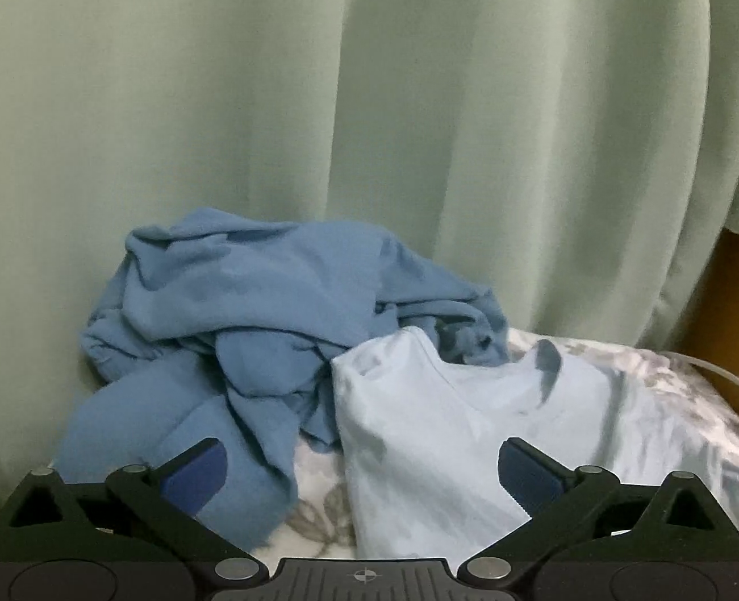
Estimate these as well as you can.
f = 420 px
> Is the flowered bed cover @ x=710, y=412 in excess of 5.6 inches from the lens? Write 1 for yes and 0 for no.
1
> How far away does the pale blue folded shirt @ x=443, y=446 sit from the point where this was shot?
9.4 inches
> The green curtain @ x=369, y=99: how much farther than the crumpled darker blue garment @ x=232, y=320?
4.9 inches
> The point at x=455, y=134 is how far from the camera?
14.8 inches
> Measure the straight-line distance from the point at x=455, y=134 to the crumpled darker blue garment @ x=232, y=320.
10.5 inches
